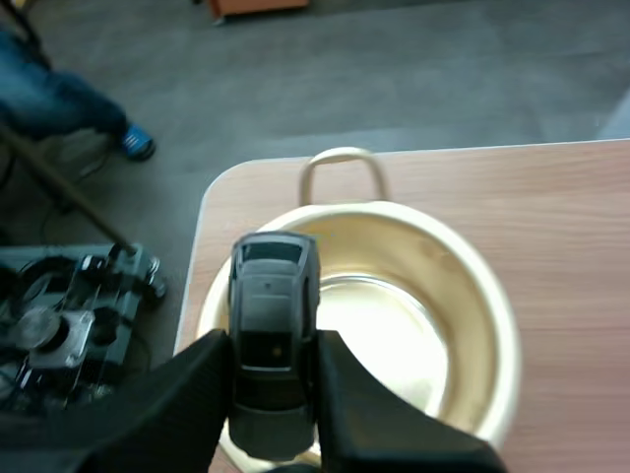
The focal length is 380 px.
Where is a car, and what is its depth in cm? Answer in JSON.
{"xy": [272, 296], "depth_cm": 10.9}
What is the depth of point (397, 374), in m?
0.245
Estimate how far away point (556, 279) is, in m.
0.277
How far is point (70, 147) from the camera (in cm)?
153.5
